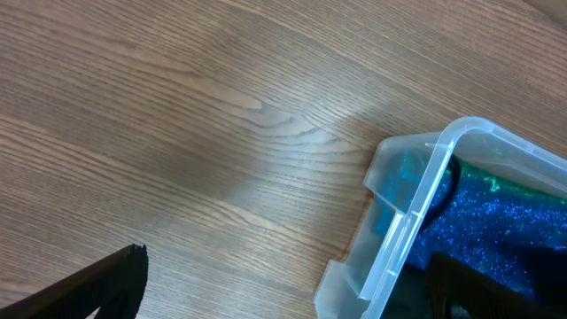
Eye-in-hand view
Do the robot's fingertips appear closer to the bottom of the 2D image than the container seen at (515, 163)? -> Yes.
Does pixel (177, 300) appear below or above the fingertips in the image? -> Pixel (177, 300) appears below the fingertips in the image.
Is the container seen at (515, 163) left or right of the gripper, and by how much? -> It comes to 21.5cm right.
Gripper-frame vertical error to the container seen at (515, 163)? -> It's 4.7cm down in the gripper's frame.
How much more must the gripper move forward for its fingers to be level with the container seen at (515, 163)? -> Close to 16.8cm.
